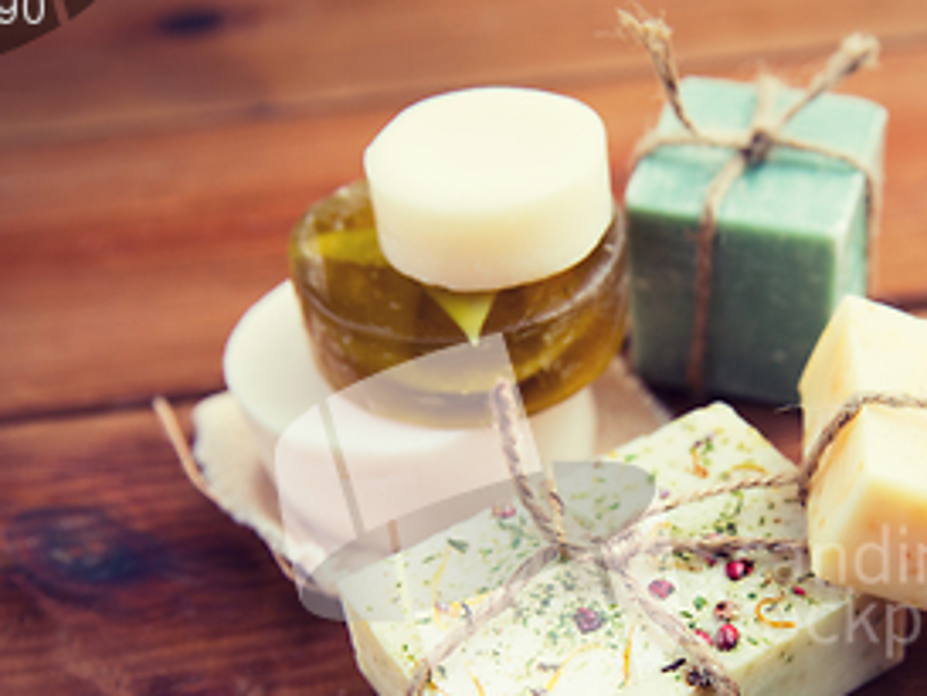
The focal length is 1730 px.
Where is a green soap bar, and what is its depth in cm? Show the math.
Location: (752, 246)
Edge pixels: (684, 385), (823, 96)
Span in pixels = sqrt((823 - 684)^2 + (385 - 96)^2) = 321 px
Physical span: about 5.8 cm
Distance = focal length * physical span / span in pixels = 1730 * 5.8 / 321 = 31.3 cm
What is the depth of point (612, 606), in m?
0.271
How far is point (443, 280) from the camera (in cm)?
27.4
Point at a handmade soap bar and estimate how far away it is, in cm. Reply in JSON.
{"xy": [595, 663], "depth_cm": 26.3}
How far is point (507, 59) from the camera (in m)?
0.431
